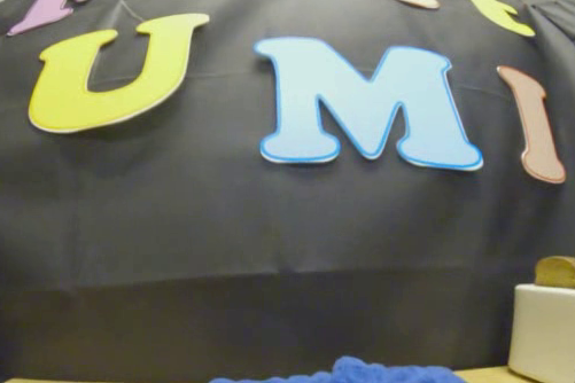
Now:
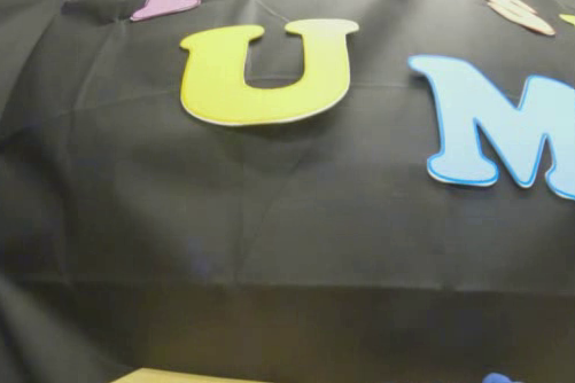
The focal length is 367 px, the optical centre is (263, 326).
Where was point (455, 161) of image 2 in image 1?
[291, 139]
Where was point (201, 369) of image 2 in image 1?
[63, 375]
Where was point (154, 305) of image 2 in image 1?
[10, 315]
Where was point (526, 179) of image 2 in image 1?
[372, 150]
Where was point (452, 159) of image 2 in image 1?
[288, 138]
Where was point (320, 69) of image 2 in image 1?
[159, 65]
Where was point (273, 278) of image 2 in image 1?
[109, 278]
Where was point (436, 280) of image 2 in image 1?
[274, 265]
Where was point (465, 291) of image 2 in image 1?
[307, 274]
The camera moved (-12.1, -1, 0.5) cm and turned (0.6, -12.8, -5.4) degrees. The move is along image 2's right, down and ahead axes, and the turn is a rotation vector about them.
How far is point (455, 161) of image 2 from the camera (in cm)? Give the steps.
Same point in image 1: (291, 139)
Lens distortion: too large to triangulate
Depth ≈ 47.1 cm
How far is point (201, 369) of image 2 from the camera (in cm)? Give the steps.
Same point in image 1: (63, 375)
Lens distortion: too large to triangulate
Depth ≈ 64.2 cm
